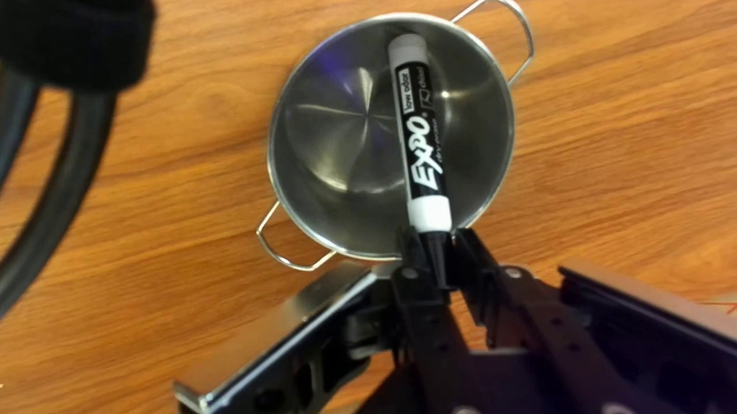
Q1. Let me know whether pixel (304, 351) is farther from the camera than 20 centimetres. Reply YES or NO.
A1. NO.

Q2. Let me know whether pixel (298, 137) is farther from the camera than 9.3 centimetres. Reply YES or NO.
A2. YES.

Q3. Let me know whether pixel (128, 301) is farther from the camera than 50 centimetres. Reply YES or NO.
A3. NO.

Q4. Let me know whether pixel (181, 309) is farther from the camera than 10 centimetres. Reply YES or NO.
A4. YES.

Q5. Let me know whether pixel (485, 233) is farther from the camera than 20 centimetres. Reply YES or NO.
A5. YES.

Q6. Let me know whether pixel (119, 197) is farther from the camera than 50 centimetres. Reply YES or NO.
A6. NO.

